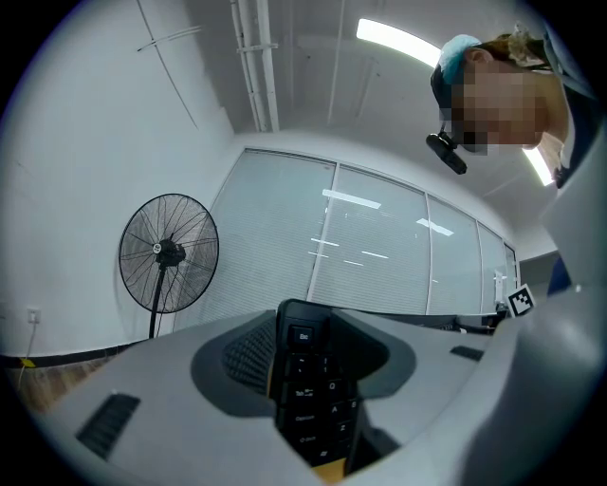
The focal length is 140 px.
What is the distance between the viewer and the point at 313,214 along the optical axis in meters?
1.16

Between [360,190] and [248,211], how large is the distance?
40.10 inches

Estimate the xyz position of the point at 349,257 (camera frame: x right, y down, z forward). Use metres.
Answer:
(0.353, 0.125, 1.076)

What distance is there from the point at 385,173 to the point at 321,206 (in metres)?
0.82

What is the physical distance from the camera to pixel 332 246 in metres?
1.10

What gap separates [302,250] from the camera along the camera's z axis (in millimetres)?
1081

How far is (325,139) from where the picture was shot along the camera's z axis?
53.95 inches

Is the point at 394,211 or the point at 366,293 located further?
the point at 394,211

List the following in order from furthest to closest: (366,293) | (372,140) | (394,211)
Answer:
(372,140) > (394,211) > (366,293)

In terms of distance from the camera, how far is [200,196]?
111.4 centimetres

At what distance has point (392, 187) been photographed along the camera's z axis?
4.149ft

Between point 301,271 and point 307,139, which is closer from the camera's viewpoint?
point 301,271

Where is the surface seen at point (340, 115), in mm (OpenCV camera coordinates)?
(452, -1546, 1386)

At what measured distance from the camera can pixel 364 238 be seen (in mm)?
1118

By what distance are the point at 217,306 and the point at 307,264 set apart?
30.29 inches

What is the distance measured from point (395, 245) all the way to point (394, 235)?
8.6 cm

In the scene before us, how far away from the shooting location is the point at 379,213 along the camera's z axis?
3.883 ft
